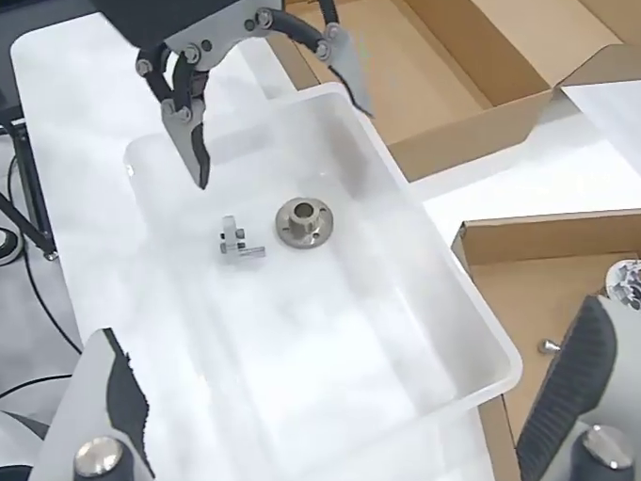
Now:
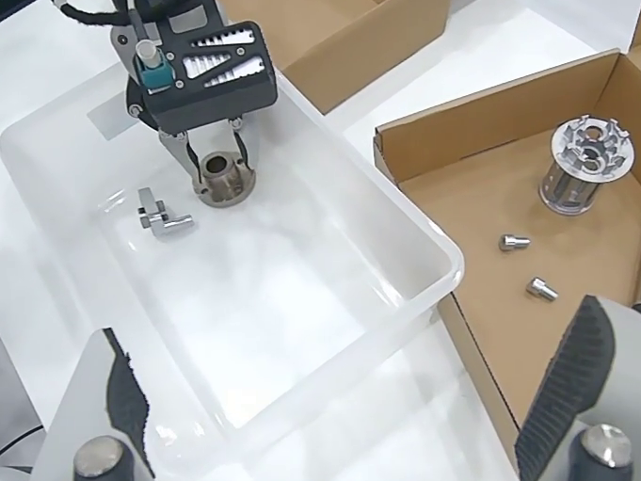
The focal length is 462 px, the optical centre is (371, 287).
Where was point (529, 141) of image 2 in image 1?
[582, 260]
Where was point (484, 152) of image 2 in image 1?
[540, 258]
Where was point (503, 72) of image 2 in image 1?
[570, 189]
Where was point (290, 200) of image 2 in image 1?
[362, 256]
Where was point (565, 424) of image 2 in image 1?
on the gripper
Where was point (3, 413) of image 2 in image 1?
out of view
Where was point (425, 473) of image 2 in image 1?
out of view
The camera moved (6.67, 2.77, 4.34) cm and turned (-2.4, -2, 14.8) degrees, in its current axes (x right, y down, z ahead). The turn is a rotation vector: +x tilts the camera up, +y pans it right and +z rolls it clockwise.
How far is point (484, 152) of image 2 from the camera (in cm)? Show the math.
Match in image 1: (540, 258)
Lens distortion: small
With the camera's turn undone = (540, 258) rotated by (2.4, 2, -14.8) degrees = (543, 193)
Shift in x = 543 - 484 = 59 px
Pixels from centre = 543 - 371 = 172 px
Depth = (focal length * move right - pixels from centre * move ahead) / shift = (462 * 6.67 - 172 * 4.34) / 59 = (3081.54 - 746.48) / 59 = 2335.06 / 59 = 39.6 cm
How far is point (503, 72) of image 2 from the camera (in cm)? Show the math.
Match in image 1: (570, 189)
Lens distortion: too large to triangulate
Depth ~ 43.3 cm
